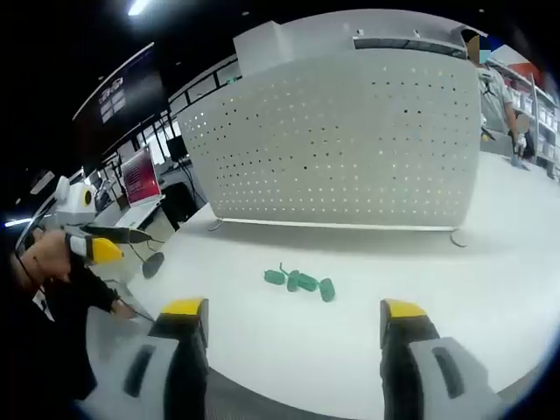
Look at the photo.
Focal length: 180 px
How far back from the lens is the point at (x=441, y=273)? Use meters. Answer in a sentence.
The camera is separated from the point at (x=441, y=273) by 0.246 m.

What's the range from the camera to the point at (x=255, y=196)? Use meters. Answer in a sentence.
The camera sees the point at (x=255, y=196) at a depth of 0.474 m.

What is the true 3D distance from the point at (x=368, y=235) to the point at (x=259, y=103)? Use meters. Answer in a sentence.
Measured point to point, the point at (x=368, y=235) and the point at (x=259, y=103) are 0.364 m apart.

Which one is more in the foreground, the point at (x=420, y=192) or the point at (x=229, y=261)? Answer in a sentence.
Checking the point at (x=420, y=192) against the point at (x=229, y=261), the one with less depth is the point at (x=420, y=192).

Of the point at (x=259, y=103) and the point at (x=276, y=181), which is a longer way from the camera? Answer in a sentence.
Of the point at (x=259, y=103) and the point at (x=276, y=181), the more distant from the viewpoint is the point at (x=276, y=181).

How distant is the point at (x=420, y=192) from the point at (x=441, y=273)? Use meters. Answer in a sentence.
A straight line from the point at (x=441, y=273) to the point at (x=420, y=192) would be 0.167 m long.

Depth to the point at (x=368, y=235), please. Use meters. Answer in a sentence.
Relative to the camera, the point at (x=368, y=235) sits at a depth of 0.384 m.

